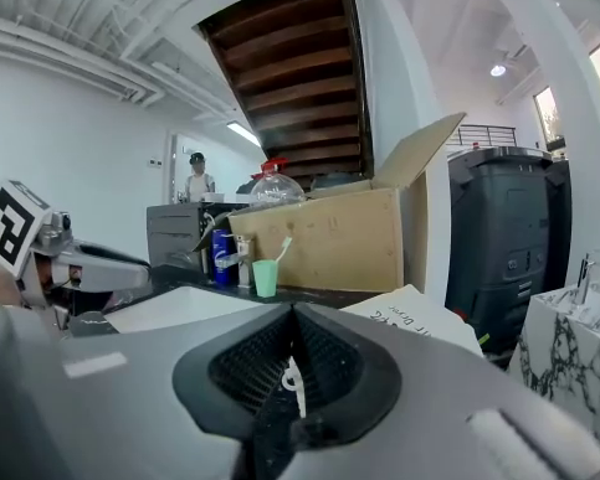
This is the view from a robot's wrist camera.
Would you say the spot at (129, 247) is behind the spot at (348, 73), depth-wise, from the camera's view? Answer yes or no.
Yes.
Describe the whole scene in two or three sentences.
A gripper's dark jaws are in the foreground, facing a dark surface with a mint-green cup holding a toothbrush, a blue container and a large cardboard box. Behind them are white walls, the underside of a wooden staircase and a person wearing a dark cap. A large dark bin stands on the right, and part of another robotic device with a black-and-white marker is on the left.
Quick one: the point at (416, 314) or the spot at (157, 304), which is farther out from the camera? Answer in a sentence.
Between the spot at (157, 304) and the point at (416, 314), the one lying at greater depth is the spot at (157, 304).
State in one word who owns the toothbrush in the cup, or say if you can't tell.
Unknown
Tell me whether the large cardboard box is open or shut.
The cardboard box is open, with a flap sticking up.
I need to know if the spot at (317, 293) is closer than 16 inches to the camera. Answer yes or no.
No.
